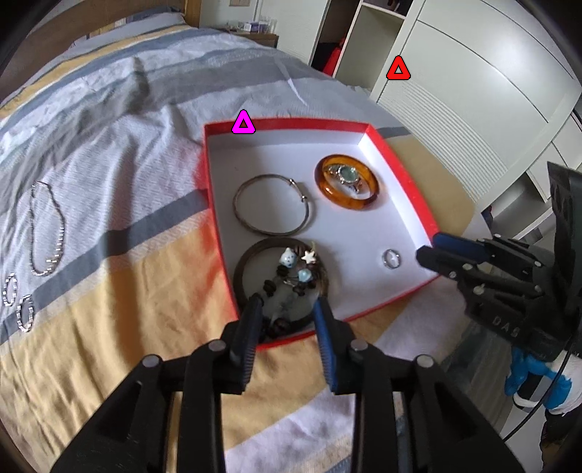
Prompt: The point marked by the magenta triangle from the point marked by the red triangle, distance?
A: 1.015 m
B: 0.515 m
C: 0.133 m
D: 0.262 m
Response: A

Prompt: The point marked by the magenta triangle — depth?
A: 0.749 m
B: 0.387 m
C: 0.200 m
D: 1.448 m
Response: C

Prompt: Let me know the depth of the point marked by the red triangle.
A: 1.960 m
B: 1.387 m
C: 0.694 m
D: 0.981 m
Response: C

